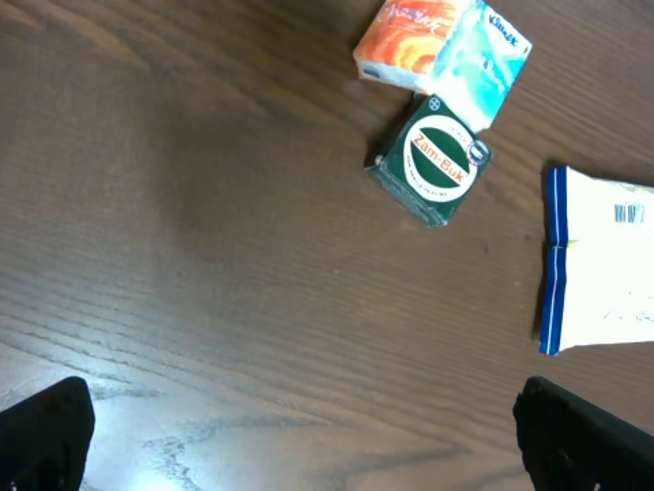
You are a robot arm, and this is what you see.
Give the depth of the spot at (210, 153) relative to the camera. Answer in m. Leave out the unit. 0.267
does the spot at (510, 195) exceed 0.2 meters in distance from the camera Yes
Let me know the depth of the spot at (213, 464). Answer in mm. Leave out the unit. 270
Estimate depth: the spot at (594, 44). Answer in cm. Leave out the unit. 36.5
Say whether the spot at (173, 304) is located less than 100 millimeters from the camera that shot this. No
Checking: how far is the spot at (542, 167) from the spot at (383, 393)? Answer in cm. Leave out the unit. 21.0
